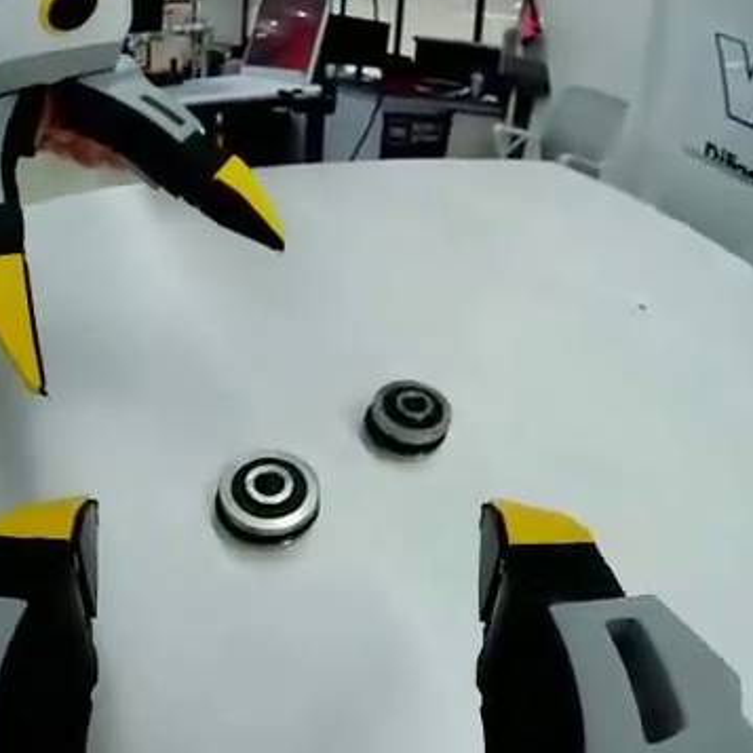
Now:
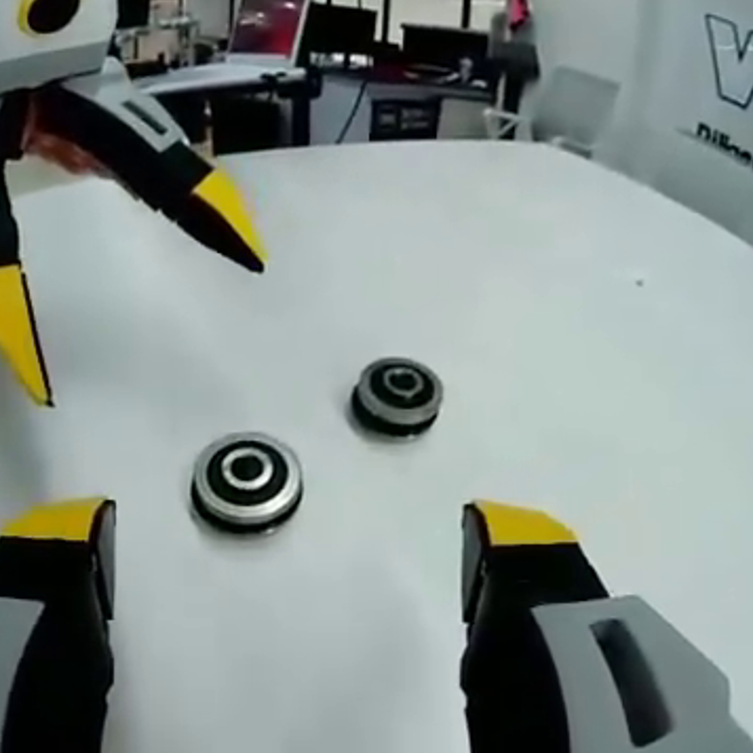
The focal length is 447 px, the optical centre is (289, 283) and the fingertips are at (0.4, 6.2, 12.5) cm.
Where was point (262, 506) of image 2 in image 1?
[282, 519]
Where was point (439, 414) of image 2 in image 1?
[448, 434]
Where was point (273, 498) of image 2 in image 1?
[292, 512]
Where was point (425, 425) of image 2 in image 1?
[434, 444]
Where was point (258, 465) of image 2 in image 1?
[279, 481]
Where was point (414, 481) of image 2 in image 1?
[424, 496]
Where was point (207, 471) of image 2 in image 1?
[231, 485]
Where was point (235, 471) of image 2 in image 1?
[258, 486]
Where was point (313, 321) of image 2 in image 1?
[326, 339]
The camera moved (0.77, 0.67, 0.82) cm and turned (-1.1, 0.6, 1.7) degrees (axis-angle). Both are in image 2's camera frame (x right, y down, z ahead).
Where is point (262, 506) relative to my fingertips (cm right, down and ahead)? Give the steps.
Match in image 1: (282, 519)
Lens distortion: too large to triangulate
Estimated depth ~ 14.8 cm
Right of the camera ~ -1.0 cm
Down from the camera ~ 8.1 cm
From the fingertips = (right, down, depth) - fingertips = (-1.0, 8.1, 14.8) - (0.4, 6.2, 12.5) = (-1.4, 1.9, 2.3) cm
Between the fingers? no
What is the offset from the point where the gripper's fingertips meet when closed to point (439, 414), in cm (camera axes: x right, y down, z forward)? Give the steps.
Match in image 1: (448, 434)
Lens distortion: too large to triangulate
Estimated depth ~ 21.2 cm
Right of the camera ~ 7.7 cm
Down from the camera ~ 6.7 cm
From the fingertips = (right, down, depth) - fingertips = (7.7, 6.7, 21.2) - (0.4, 6.2, 12.5) = (7.3, 0.5, 8.7) cm
Between the fingers? no
